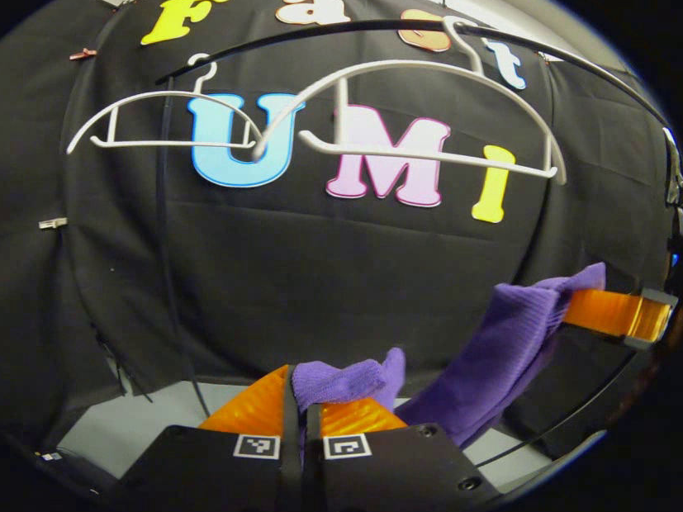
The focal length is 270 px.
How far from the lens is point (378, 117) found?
0.619 m

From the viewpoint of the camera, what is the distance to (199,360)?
91.2 cm

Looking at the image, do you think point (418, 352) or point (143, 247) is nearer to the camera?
point (143, 247)

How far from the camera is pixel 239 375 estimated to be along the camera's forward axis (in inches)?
38.99

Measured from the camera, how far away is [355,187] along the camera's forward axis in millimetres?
689

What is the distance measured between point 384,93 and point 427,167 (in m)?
0.263

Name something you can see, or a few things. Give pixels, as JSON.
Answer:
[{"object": "purple knit garment", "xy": [499, 348]}, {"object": "black rail", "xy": [542, 47]}, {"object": "white hanger", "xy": [424, 108]}]

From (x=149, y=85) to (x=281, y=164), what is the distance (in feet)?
1.740

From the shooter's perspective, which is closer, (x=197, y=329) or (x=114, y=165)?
(x=114, y=165)

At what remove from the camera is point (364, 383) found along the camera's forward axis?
0.105 metres

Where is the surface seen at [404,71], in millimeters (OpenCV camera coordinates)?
(207, -583, 560)

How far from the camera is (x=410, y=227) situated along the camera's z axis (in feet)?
2.442

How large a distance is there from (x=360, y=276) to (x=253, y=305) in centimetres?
36.4

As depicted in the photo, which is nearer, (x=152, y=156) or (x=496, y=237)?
(x=152, y=156)

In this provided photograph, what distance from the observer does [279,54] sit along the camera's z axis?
1.714 ft

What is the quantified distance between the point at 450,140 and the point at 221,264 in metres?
0.811

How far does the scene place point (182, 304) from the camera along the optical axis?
2.553 feet

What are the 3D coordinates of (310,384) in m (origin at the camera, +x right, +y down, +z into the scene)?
(-0.012, 0.066, 0.106)
